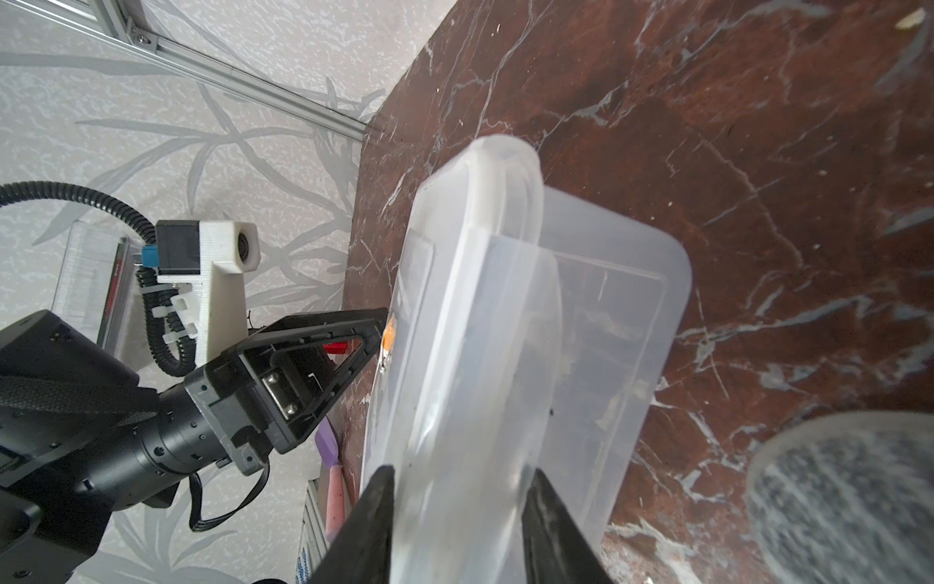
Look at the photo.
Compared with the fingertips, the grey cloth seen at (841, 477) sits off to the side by eleven centimetres to the right.
